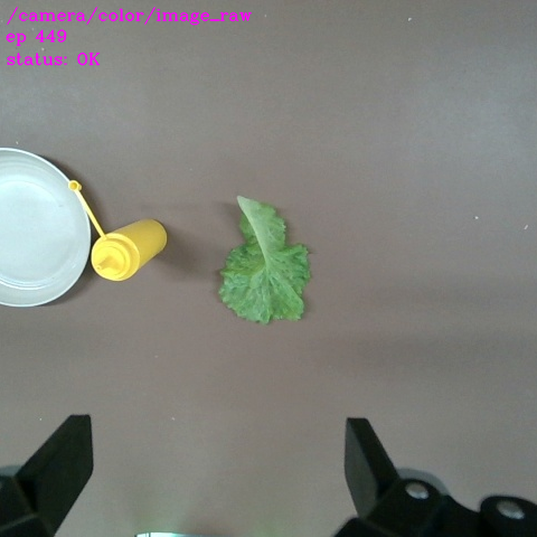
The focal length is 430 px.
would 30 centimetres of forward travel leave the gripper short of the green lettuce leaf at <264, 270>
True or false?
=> true
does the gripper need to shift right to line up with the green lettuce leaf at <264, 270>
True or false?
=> true
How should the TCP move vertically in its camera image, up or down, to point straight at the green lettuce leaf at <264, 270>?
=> up
